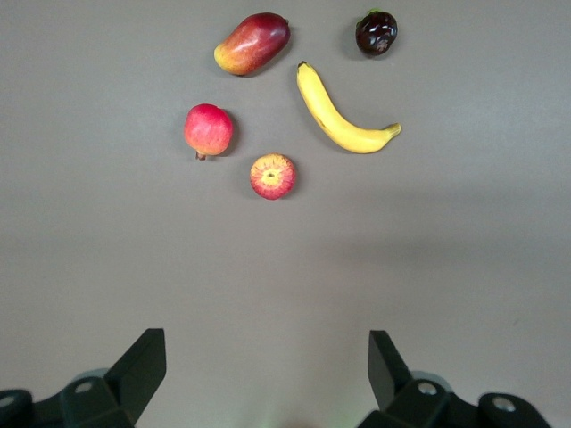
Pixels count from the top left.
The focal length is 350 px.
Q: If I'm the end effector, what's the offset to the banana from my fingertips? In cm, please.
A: 12.0 cm to the right, 15.0 cm up, 39.5 cm forward
